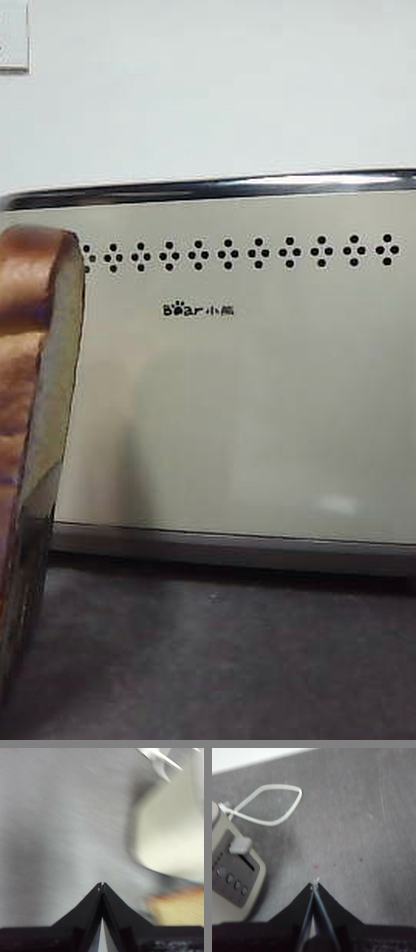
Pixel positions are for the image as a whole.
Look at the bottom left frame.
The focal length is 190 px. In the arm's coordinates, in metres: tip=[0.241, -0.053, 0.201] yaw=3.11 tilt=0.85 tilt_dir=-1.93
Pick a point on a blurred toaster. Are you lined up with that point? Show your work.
Blurred toaster: at (174, 837)
Spot straight below the gripper: (58, 920)
Gap right in the picture ≈ 0.130 m
Gap up in the picture ≈ 0.101 m
Picture right, in the arm's axes = (cos(yaw), sin(yaw)) = (cos(3.11), sin(3.11)) = (-1.000, 0.032)
Picture up, in the arm's axes = (-sin(yaw), cos(yaw)) = (-0.032, -1.000)
Move = gap right × picture right + gap up × picture up = 0.130 × (-1.000, 0.032) + 0.101 × (-0.032, -1.000) = (-0.133, -0.097) m
New position = tip + move = (0.241, -0.053) + (-0.133, -0.097) = (0.108, -0.150) m
Length of the move = √((-0.133)² + (-0.097)²) = 0.165 m
Lined up (within 0.02 m)? 0.165 ≥ 0.02, so no
